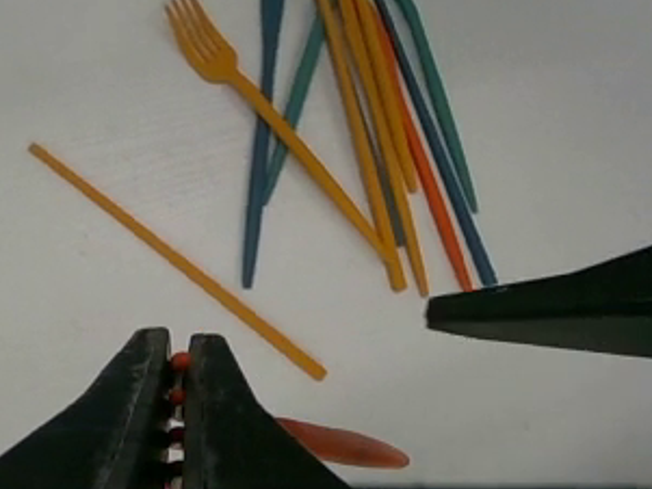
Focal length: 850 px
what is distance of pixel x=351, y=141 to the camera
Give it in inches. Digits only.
18.1

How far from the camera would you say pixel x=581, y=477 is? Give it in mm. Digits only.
526

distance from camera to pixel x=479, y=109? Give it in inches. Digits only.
19.8

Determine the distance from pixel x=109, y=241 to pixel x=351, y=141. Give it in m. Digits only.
0.144

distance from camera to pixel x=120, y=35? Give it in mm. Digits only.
402

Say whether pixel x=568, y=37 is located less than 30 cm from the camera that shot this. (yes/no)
No

